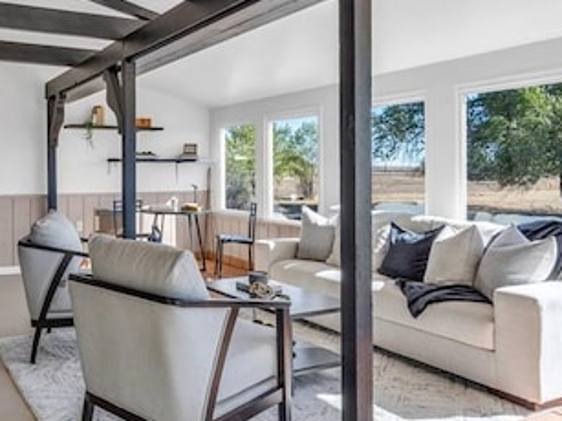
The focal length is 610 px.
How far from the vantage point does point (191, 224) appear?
793cm

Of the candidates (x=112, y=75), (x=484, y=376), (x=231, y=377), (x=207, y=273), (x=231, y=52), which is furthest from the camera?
(x=207, y=273)

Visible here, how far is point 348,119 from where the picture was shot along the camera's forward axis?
2.49 metres

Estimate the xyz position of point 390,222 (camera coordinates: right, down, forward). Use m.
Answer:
(0.83, 0.08, 5.07)

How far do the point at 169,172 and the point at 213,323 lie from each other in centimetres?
588

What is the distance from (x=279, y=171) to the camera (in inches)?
284

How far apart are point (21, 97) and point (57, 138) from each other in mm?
675

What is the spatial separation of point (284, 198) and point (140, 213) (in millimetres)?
1730

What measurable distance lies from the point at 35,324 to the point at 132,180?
1415mm

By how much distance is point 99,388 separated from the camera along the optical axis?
2451 millimetres

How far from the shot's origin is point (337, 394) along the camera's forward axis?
3.41m

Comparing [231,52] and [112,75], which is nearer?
[112,75]

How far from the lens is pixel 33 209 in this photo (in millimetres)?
6816

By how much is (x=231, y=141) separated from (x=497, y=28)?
4202 mm

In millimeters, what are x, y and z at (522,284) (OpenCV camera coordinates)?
(1288, 393, 3698)

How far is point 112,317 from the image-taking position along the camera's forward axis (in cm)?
229

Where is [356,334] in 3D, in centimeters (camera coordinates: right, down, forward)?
(28, 48, 255)

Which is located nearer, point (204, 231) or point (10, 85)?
point (10, 85)

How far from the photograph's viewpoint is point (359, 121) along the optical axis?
8.14ft

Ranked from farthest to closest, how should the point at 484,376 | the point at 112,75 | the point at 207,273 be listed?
the point at 207,273 → the point at 112,75 → the point at 484,376

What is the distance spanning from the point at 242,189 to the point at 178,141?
1.07 metres

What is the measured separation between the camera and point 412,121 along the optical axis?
5.60 m

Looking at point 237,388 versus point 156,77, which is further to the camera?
point 156,77
